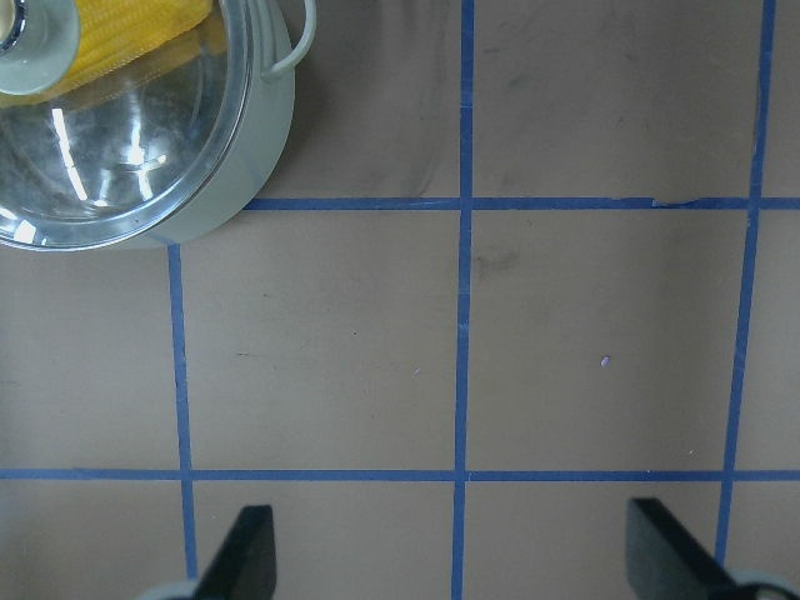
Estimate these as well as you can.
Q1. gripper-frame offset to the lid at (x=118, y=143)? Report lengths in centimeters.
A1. You'd move 22.2 centimeters to the left, 14.9 centimeters up and 27.9 centimeters forward.

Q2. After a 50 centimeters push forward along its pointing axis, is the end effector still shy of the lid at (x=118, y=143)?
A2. No

